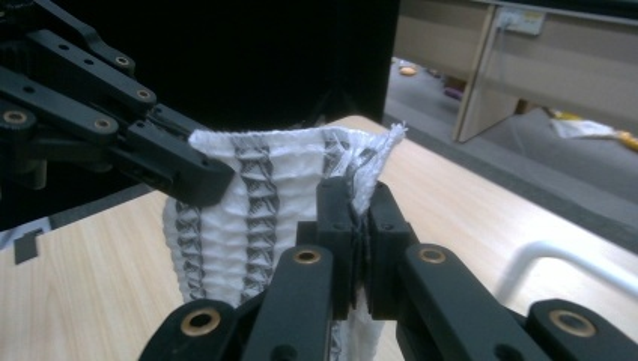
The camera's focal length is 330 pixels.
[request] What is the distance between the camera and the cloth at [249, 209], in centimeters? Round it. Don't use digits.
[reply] Twelve centimetres
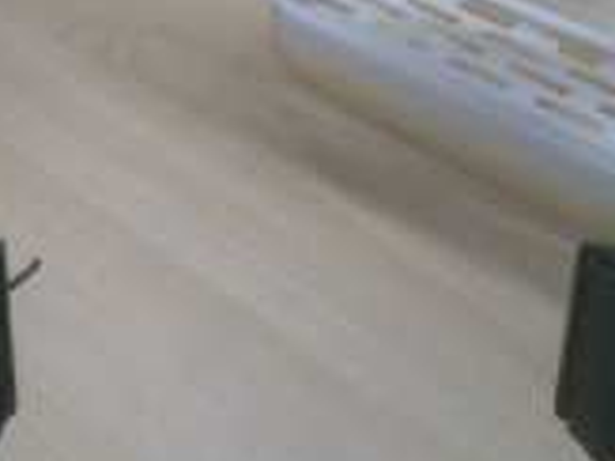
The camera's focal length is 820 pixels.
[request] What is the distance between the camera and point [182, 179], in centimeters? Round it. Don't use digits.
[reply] Twenty-six centimetres
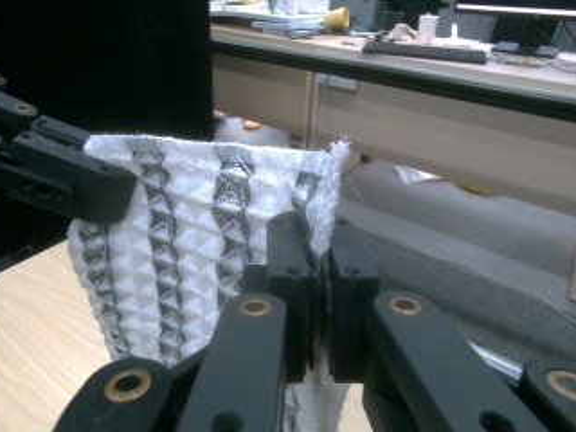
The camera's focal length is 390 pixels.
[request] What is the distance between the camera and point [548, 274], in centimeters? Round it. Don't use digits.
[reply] One hundred fifty-nine centimetres
